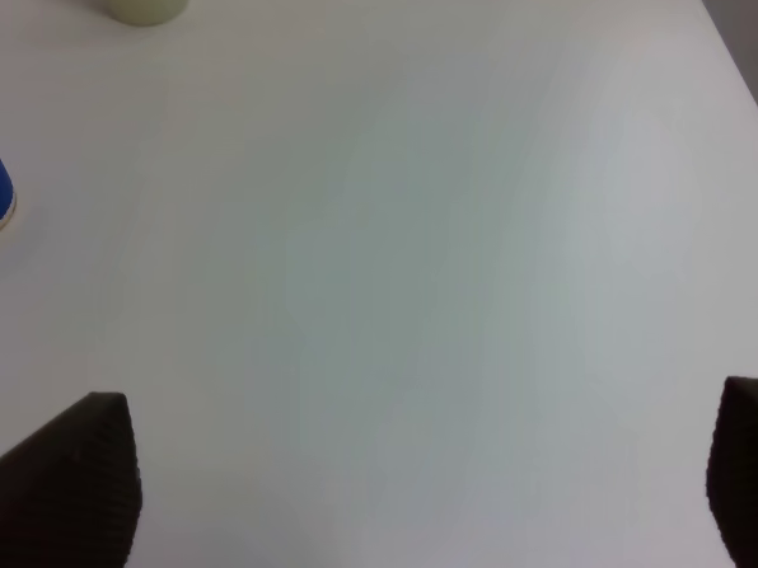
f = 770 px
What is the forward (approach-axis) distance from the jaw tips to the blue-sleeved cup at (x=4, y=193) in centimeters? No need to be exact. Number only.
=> 28
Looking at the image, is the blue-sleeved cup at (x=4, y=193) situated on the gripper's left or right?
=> left
